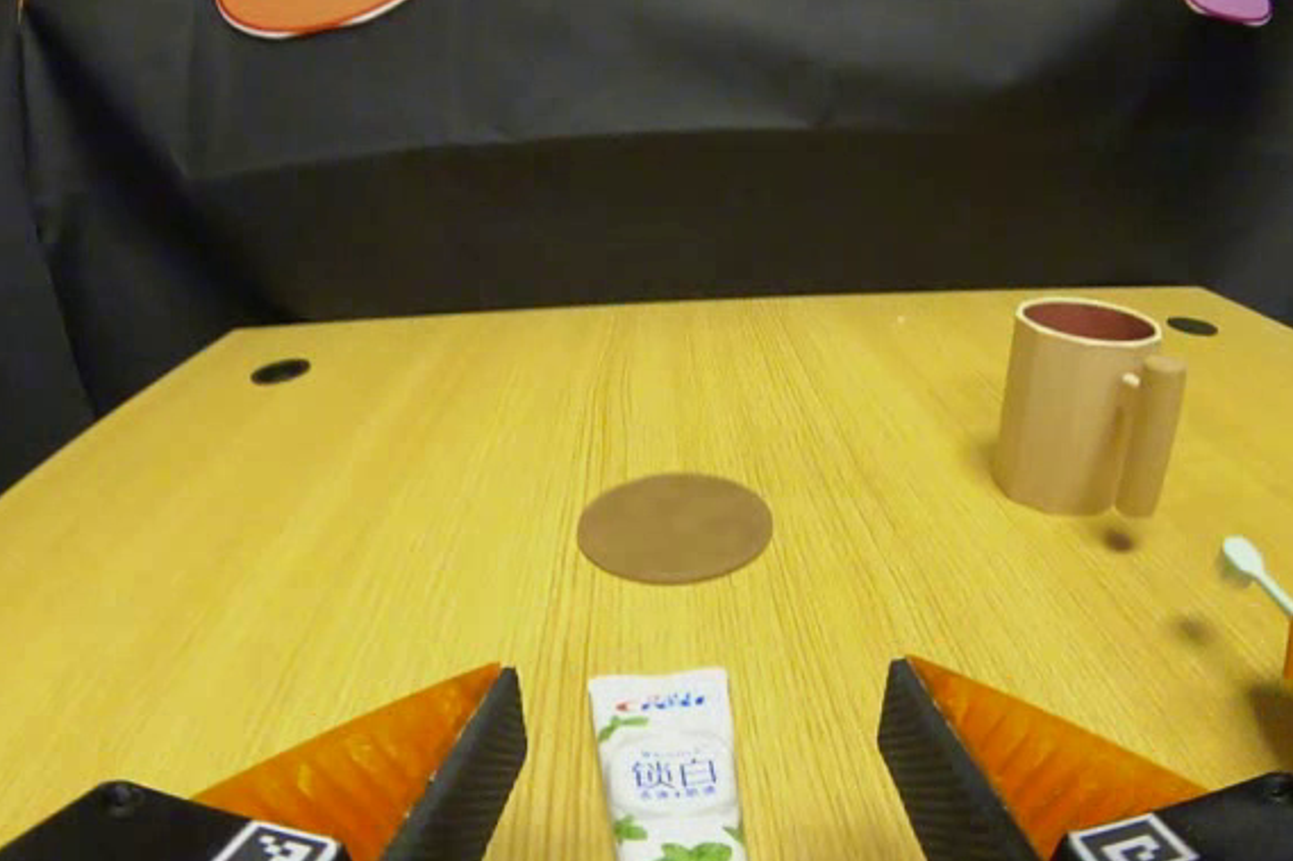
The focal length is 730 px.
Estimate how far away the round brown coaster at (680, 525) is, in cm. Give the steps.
True size ≈ 9.0 cm
Edge pixels: (578, 528), (771, 528)
Apparent size = 771 - 578 = 193 px
Distance = focal length * true size / apparent size = 730 * 9.0 / 193 = 34.0 cm
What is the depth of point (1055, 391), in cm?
29.7
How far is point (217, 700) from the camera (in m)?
0.20
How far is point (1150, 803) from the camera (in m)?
0.08
